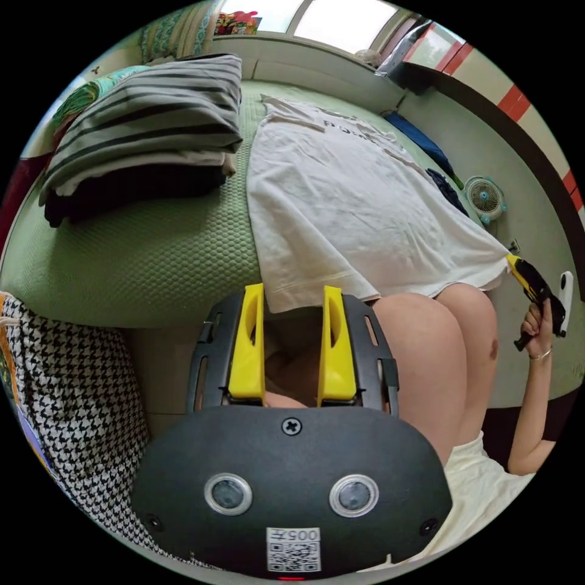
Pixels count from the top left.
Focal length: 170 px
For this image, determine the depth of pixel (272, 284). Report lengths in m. 0.183 m
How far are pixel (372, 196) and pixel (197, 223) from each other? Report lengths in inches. 11.4 in
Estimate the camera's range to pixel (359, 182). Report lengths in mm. 274 mm
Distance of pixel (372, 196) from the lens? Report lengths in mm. 266 mm
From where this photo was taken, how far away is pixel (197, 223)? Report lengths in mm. 167 mm
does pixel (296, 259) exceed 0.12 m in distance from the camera yes
